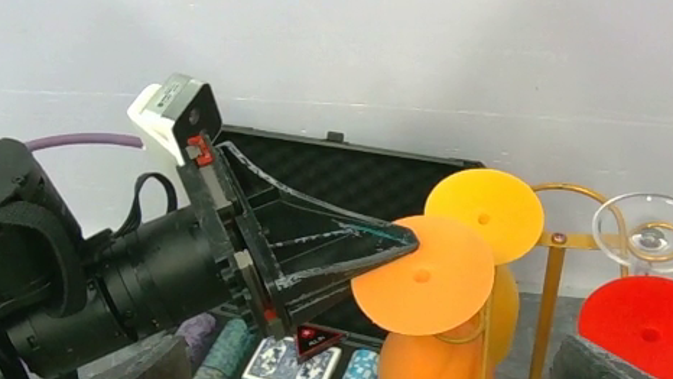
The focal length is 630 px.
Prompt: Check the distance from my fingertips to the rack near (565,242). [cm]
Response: 28

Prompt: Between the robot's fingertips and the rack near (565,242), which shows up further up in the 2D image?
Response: the rack near (565,242)

